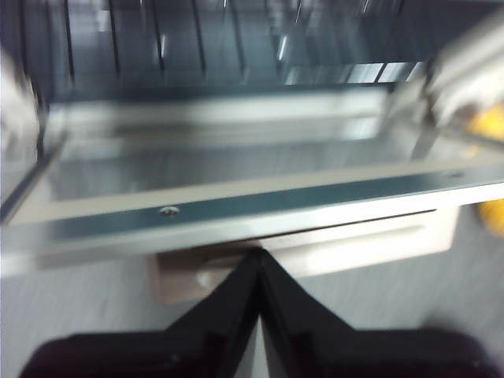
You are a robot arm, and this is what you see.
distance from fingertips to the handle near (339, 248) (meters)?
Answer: Straight-line range from the fingertips to the handle near (339, 248): 0.061 metres.
